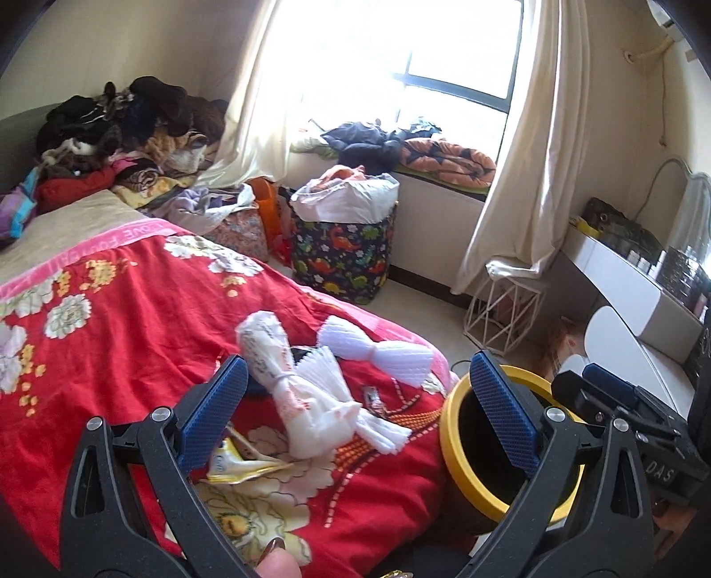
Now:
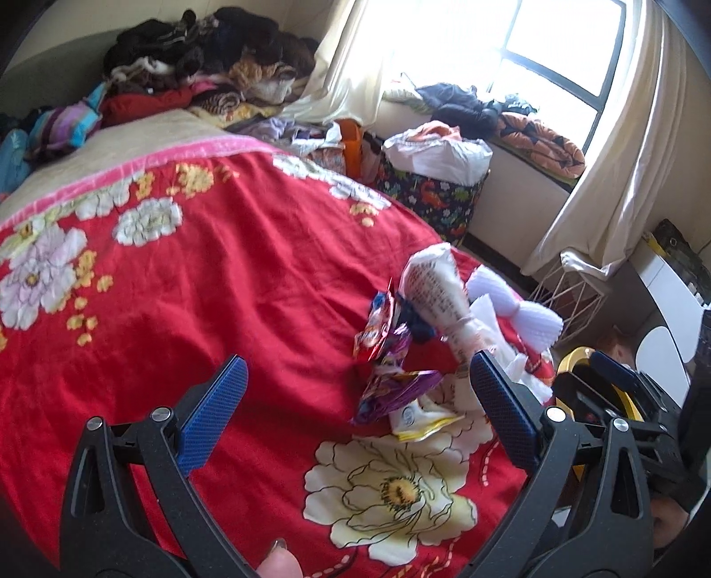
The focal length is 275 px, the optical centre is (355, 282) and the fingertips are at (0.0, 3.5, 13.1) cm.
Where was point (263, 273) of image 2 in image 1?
[138, 355]
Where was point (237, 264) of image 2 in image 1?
[120, 349]
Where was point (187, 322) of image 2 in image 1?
[88, 397]
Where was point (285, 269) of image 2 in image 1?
[151, 350]
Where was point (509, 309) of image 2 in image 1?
[363, 353]
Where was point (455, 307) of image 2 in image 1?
[269, 368]
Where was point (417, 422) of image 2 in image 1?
[230, 468]
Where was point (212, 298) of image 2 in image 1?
[103, 378]
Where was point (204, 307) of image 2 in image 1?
[99, 385]
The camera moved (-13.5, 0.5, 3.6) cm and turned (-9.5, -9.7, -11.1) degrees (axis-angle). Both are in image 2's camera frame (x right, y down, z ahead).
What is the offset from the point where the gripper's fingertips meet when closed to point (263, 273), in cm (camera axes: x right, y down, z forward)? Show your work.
In image 1: (138, 355)
Lens distortion: too large to triangulate
Depth by eye ≈ 25.4 cm
Right of the camera ≈ -8.9 cm
Down from the camera ≈ -0.9 cm
From the fingertips = (right, down, depth) − fingertips = (-8.9, -0.9, 25.4) − (0.0, 3.5, 13.1) = (-8.9, -4.4, 12.3) cm
Is that point where the fingertips would close? no
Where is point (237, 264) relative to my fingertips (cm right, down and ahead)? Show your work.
In image 1: (120, 349)
Lens distortion: too large to triangulate
Depth by eye ≈ 25.1 cm
Right of the camera ≈ -11.6 cm
Down from the camera ≈ -1.8 cm
From the fingertips = (right, down, depth) − fingertips = (-11.6, -1.8, 25.1) − (0.0, 3.5, 13.1) = (-11.6, -5.3, 12.0) cm
Is that point where the fingertips would close? no
